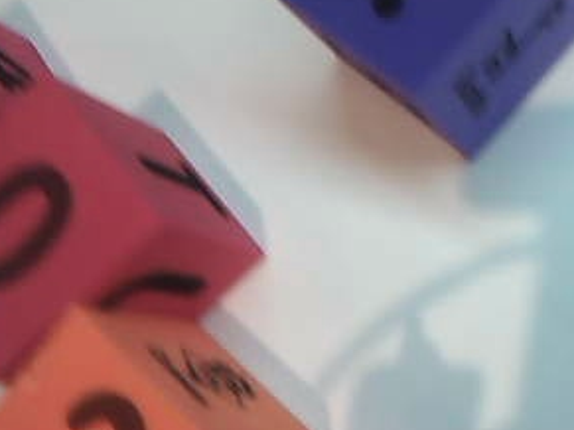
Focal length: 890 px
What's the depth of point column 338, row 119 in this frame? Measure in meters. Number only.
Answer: 0.234
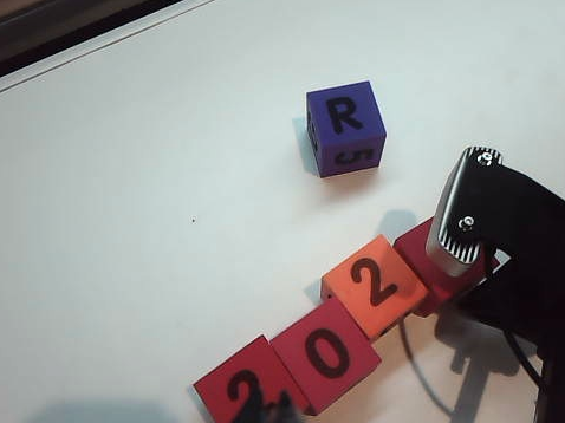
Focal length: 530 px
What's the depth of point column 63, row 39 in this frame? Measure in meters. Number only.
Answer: 0.501
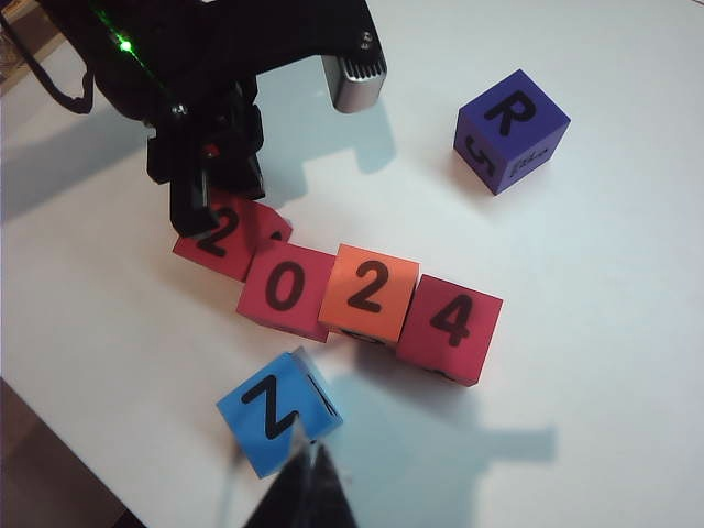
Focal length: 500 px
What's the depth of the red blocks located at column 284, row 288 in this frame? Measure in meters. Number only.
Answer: 0.307
